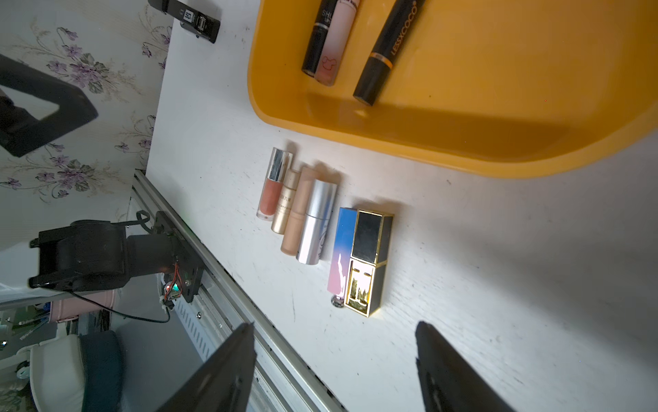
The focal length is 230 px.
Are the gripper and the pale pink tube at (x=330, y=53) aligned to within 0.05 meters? nope
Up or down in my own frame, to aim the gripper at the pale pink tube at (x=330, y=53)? up
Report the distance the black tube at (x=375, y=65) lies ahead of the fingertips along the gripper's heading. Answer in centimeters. 14.3 centimeters
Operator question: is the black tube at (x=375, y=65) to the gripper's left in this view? nope
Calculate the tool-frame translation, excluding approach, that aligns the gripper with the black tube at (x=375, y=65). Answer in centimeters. right by 3.3 centimeters / up by 9.8 centimeters
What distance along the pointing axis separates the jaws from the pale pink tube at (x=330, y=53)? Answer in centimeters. 18.4 centimeters
